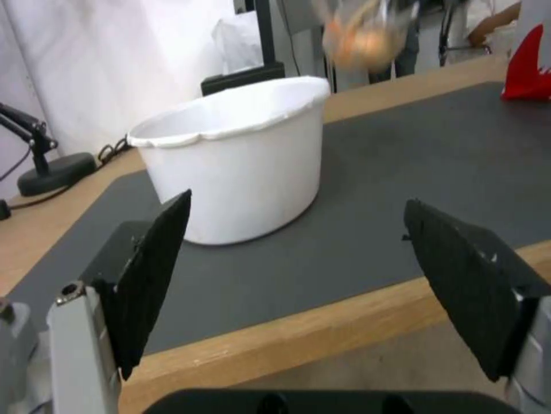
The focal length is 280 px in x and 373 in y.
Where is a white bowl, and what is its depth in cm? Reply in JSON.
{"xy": [241, 167], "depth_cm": 23.6}
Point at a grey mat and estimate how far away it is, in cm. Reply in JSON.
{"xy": [402, 173], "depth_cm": 32.8}
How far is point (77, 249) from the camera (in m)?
0.33
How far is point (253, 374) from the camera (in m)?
0.20
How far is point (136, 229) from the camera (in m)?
0.10
